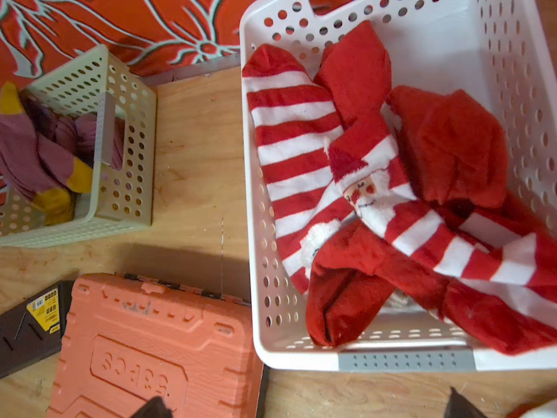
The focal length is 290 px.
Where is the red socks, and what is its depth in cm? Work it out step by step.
Position in the image: (438, 154)
Opposite edges: (400, 147), (506, 147)
Size in the image = 506 - 400 = 106 px
True size ≈ 6.4 cm
Distance from the camera = focal length · true size / size in the image = 290 · 6.4 / 106 = 17.5 cm
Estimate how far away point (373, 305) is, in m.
0.216
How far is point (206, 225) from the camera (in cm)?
35.8
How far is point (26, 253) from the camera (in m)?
0.513
